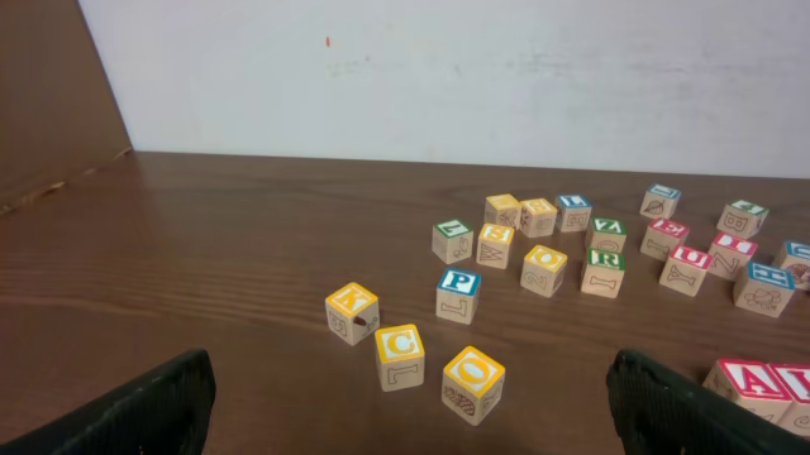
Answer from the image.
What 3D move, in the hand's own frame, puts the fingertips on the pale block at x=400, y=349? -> left: 0.004 m, down: 0.122 m, forward: 0.140 m
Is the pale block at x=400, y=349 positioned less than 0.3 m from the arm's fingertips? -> yes
